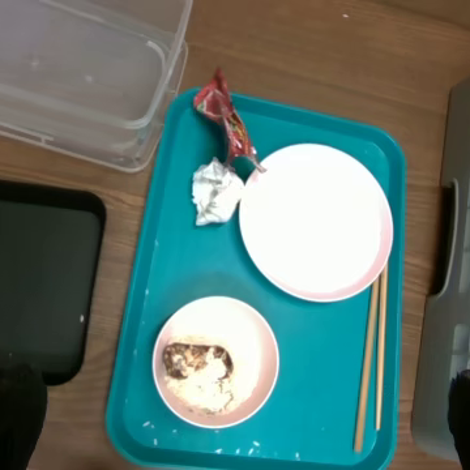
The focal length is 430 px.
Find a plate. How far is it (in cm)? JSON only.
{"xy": [316, 221], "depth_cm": 50.4}
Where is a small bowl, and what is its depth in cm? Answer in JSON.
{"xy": [219, 319], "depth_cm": 44.2}
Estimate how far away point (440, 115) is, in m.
0.59
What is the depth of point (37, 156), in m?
0.46
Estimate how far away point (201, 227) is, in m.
0.48
